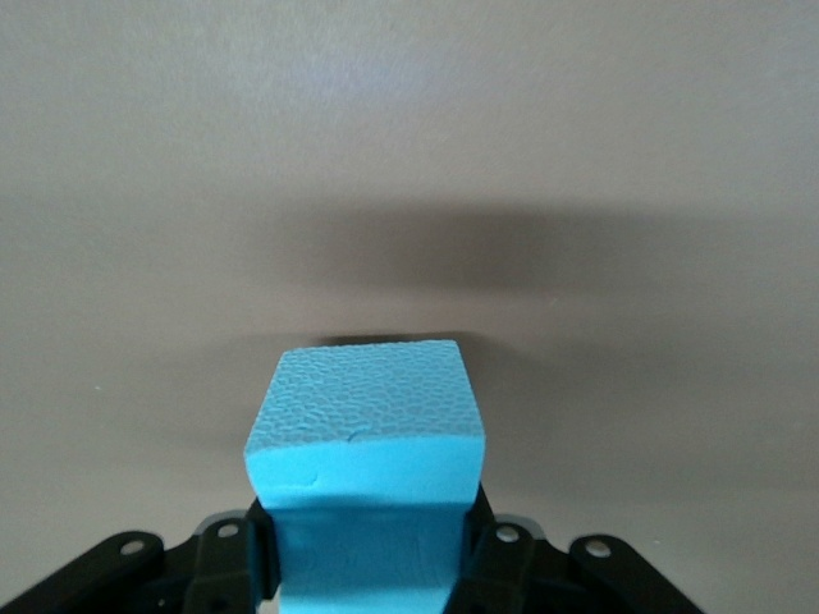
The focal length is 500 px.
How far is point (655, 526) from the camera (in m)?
0.230
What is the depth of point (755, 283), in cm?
19.2
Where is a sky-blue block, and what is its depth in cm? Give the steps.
Pixel: (365, 448)
Edge pixels: (250, 479), (479, 475)
Apparent size = √((479 - 250)² + (479 - 475)²) = 229 px
Actual size ≈ 5.7 cm
Depth = focal length × actual size / apparent size = 500 × 5.7 / 229 = 12.4 cm
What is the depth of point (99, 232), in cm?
19.0
